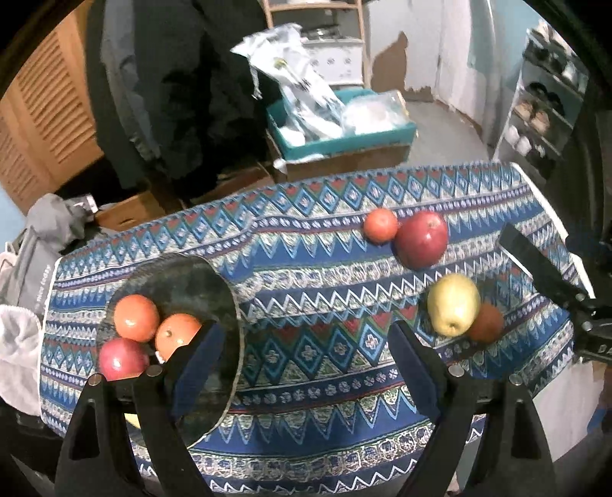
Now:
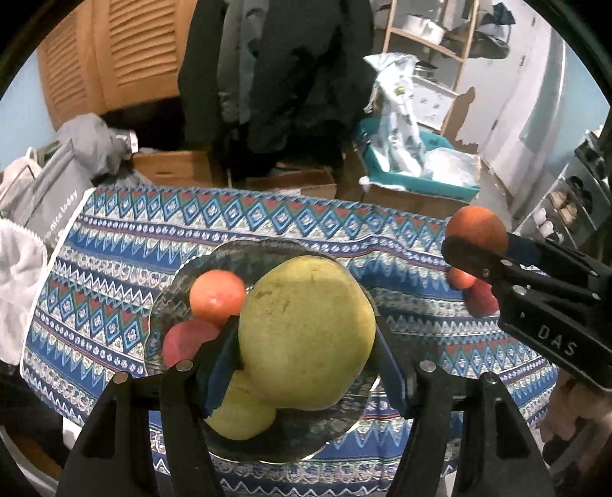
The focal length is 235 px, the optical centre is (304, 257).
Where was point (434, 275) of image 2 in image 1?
[344, 236]
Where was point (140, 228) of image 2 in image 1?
[93, 278]
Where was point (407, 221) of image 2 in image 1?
[301, 189]
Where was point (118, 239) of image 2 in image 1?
[81, 293]
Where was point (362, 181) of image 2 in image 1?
[276, 164]
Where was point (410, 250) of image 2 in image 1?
[307, 219]
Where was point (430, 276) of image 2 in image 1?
[338, 240]
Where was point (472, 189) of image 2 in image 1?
[407, 128]
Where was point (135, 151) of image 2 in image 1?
[95, 211]
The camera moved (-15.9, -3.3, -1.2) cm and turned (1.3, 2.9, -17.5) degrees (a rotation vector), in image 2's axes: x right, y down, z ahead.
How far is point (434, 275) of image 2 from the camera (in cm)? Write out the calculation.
Match in image 1: (344, 236)
Lens distortion: too large to triangulate
Depth ≈ 32.4 cm
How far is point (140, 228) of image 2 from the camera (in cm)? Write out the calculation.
Match in image 1: (93, 278)
Lens distortion: too large to triangulate
Depth ≈ 31.2 cm
